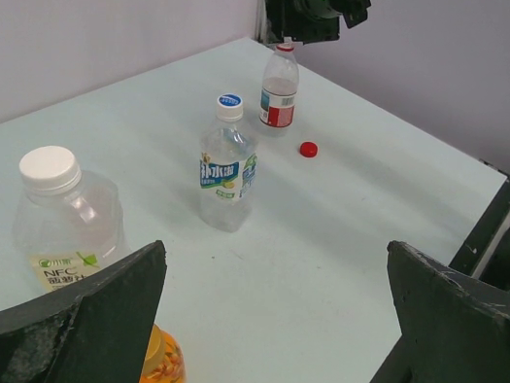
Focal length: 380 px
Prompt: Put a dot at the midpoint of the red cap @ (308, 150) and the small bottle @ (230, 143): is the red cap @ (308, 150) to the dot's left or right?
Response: right

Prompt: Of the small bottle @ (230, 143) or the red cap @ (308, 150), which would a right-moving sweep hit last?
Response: the red cap

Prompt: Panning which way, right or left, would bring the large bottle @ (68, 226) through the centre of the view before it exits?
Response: left

